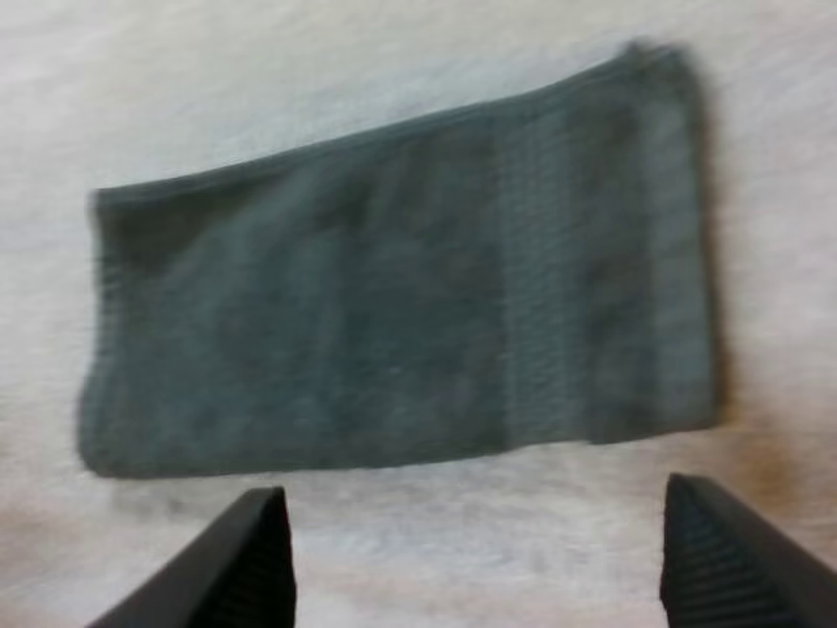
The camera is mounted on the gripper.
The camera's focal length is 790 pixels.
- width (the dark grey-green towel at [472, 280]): 5.7 in
